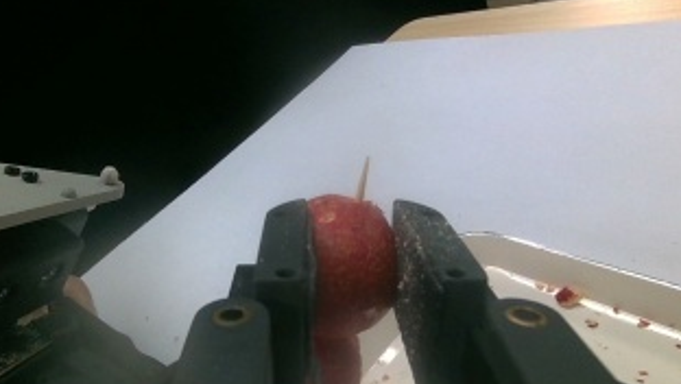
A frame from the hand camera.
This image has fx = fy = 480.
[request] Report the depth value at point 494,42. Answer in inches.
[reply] Somewhere near 17.2 inches.
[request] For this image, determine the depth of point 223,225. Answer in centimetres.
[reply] I'd estimate 40.2 centimetres.
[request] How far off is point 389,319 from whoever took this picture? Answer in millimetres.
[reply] Looks like 238 millimetres.
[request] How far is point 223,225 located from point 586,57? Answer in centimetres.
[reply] About 30.6 centimetres, straight-line.
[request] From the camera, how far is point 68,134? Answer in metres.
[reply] It's about 0.928 metres away.
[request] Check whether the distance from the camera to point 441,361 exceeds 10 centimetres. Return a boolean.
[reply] false
